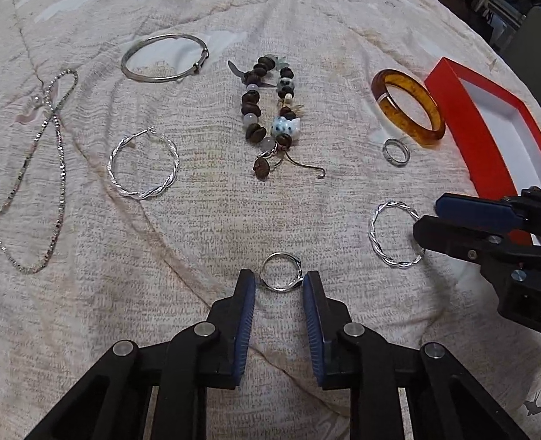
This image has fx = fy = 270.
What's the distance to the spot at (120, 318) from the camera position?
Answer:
~98 mm.
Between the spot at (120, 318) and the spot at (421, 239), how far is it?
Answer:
~152 mm.
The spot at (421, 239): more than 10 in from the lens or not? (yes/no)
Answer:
No.
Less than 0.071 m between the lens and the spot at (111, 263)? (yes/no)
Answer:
No.
